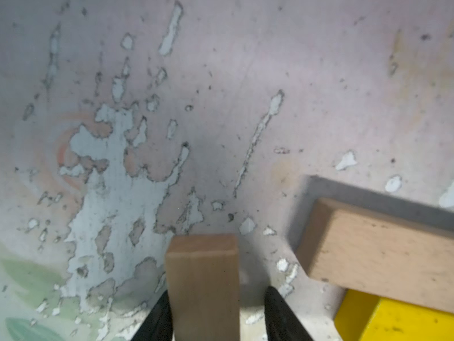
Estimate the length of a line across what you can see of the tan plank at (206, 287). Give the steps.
Physical span ≈ 2.8 cm
Opposite edges: (167, 289), (239, 287)
Span in pixels = sqrt((239 - 167)^2 + (289 - 287)^2) = 72 px
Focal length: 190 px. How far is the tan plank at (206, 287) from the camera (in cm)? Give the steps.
Depth = focal length * physical span / span in pixels = 190 * 2.8 / 72 = 7.4 cm
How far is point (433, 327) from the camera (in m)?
0.081
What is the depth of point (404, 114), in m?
0.073
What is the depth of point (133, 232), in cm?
8.5
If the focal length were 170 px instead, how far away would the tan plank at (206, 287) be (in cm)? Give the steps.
Depth = focal length * physical span / span in pixels = 170 * 2.8 / 72 = 6.6 cm
